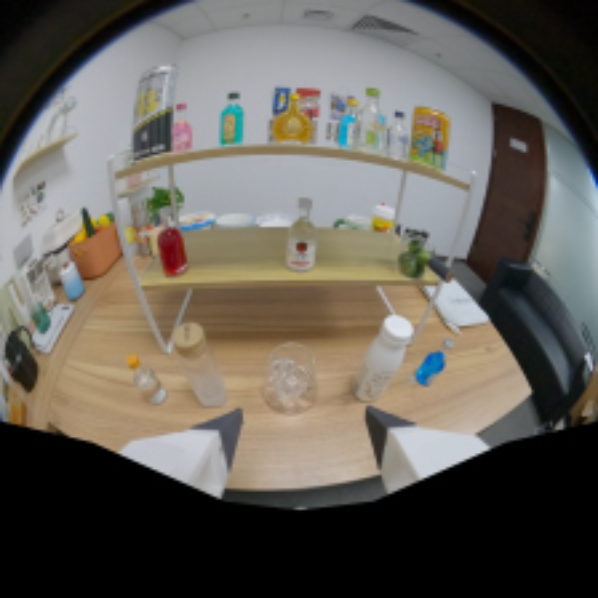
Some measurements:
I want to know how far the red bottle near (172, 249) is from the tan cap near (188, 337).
Approximately 12.7 cm.
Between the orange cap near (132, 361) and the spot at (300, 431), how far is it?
Approximately 25.4 cm.
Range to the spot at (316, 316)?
Approximately 49.4 cm.
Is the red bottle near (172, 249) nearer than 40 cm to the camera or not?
Yes.
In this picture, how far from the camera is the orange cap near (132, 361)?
Approximately 24.7 cm.
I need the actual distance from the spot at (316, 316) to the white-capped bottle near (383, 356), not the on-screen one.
Approximately 24.2 cm.
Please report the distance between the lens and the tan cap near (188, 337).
Approximately 23.3 cm.
